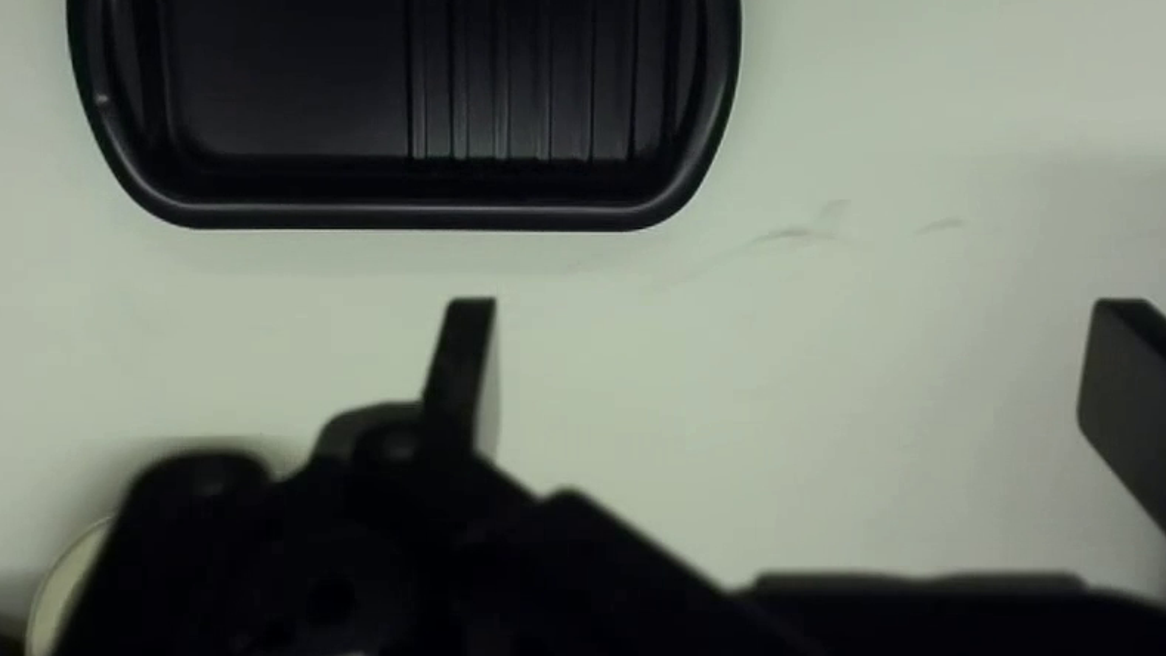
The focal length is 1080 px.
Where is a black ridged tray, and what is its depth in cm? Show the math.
Location: (405, 22)
Opposite edges: (68, 28), (739, 32)
Apparent size = sqrt((739 - 68)^2 + (32 - 28)^2) = 671 px
True size ≈ 26.1 cm
Depth = focal length * true size / apparent size = 1080 * 26.1 / 671 = 42.0 cm
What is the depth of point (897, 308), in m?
0.482
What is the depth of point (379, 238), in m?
0.469
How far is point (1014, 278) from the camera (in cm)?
47.9
